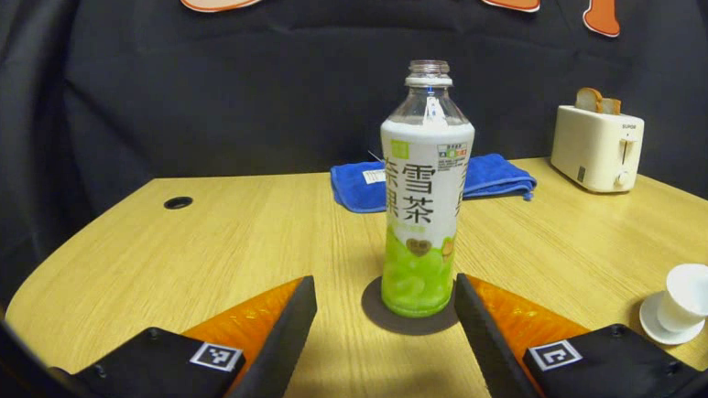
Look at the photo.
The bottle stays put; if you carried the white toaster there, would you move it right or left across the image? left
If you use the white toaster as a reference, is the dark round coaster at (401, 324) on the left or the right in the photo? left
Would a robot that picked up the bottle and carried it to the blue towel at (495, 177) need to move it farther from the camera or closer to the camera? farther
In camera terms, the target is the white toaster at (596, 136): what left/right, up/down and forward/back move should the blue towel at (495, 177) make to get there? right 0.185 m, up 0.079 m, back 0.050 m
